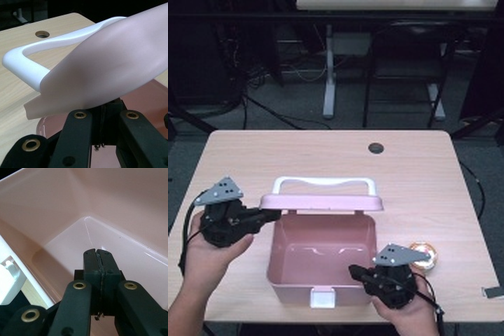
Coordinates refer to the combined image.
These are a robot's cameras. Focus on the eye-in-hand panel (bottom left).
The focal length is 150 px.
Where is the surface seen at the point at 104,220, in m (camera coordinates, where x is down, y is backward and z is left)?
(-0.058, -0.275, -0.037)

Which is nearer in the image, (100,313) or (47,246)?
(100,313)

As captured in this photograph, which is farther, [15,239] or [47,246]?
[47,246]

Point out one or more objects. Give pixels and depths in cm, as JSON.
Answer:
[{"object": "empty box", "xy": [145, 213], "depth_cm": 19.3}]

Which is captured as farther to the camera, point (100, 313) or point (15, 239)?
point (15, 239)

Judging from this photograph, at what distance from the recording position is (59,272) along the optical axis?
0.23 m

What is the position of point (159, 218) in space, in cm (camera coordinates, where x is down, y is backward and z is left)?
(-4.0, -18.2, -9.0)

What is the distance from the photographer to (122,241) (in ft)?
0.81

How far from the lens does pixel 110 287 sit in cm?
7.9

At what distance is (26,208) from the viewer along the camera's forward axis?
215mm

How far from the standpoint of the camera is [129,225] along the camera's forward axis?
234 millimetres

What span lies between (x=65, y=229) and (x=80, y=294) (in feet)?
0.77

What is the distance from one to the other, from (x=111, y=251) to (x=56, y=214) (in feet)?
0.36

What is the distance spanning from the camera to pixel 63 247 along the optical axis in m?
0.26

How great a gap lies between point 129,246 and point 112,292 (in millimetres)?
174

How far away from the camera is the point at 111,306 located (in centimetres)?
8.1

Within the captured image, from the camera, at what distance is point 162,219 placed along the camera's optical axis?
180mm

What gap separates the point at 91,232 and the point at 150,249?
0.10m
